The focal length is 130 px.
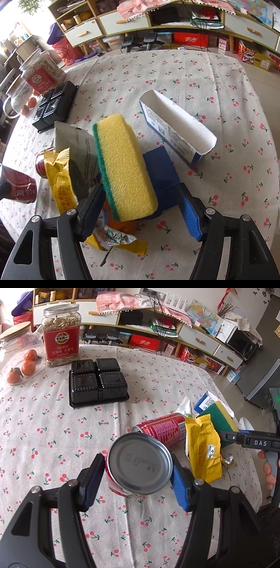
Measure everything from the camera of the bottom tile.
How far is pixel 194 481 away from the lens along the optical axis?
76mm

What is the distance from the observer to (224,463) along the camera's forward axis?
25.1 centimetres

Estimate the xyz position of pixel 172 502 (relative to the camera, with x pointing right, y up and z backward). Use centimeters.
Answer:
(5.1, -11.7, -18.1)

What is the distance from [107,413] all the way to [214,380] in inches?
55.62

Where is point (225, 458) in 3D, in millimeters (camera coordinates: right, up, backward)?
(199, -72, -259)

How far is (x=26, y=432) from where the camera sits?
0.160 m

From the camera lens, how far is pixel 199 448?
0.616 ft

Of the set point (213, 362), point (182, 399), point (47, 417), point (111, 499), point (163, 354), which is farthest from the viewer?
point (213, 362)

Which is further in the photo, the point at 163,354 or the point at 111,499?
the point at 163,354

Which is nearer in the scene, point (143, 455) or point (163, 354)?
point (143, 455)

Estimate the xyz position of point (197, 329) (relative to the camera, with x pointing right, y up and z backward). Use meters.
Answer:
(0.542, 0.889, -0.877)

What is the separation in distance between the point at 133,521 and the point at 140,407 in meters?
0.203

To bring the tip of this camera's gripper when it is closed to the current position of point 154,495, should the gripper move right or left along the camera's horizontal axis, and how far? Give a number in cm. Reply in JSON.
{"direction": "right", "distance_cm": 2.8}

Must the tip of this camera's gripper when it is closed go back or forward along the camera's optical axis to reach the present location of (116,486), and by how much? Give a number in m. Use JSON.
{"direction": "back", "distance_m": 0.042}

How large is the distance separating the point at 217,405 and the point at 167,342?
1.202m

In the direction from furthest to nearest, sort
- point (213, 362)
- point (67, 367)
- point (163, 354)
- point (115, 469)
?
point (213, 362) → point (163, 354) → point (67, 367) → point (115, 469)

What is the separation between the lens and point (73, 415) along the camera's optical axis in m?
0.204

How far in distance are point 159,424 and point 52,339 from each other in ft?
0.921

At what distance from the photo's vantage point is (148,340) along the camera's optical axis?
1.022 metres

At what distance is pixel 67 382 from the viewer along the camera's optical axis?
23.6cm

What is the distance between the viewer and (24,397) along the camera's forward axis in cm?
18.6

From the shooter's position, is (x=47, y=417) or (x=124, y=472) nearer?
(x=124, y=472)

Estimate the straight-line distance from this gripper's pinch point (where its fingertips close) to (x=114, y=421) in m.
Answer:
0.106

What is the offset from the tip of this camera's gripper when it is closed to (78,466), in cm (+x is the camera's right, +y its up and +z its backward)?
(-8.1, -2.5, -3.6)

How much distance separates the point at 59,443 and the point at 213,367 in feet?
5.509

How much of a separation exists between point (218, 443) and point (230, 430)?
0.044m

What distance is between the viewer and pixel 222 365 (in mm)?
1257
